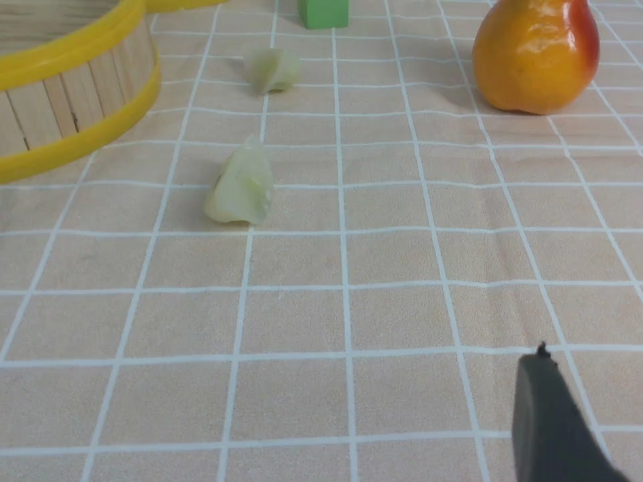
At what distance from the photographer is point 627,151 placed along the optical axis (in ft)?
1.24

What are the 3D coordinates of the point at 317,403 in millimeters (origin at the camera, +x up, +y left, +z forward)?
(-66, 1, 246)

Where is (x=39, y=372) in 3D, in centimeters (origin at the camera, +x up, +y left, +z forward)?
(-5.5, 11.7, 26.0)

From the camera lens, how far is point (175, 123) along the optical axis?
401 millimetres

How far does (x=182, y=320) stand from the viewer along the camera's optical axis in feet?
0.92

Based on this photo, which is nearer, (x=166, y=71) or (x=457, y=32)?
(x=166, y=71)

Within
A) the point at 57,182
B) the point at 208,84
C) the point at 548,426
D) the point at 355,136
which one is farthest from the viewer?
the point at 208,84

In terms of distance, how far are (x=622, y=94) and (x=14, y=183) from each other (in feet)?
1.33

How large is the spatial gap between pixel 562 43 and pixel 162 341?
295 mm

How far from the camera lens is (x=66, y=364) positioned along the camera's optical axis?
0.26m

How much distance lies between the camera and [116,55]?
1.221ft

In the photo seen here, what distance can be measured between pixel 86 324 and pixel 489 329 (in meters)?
0.18

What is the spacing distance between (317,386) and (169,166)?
0.585 feet

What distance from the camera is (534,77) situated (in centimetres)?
38.2

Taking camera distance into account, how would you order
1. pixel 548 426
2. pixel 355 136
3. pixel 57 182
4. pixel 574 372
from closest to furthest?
pixel 548 426
pixel 574 372
pixel 57 182
pixel 355 136

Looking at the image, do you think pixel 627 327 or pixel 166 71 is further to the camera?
pixel 166 71

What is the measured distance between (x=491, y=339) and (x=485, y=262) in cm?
5.0

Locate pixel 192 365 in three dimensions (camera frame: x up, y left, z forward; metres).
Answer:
(-0.053, 0.054, 0.261)

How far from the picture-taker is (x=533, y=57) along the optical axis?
0.38 meters

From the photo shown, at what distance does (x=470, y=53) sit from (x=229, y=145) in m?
0.22

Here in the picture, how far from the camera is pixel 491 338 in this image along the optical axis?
0.882ft

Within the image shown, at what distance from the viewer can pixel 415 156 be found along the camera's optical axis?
373mm
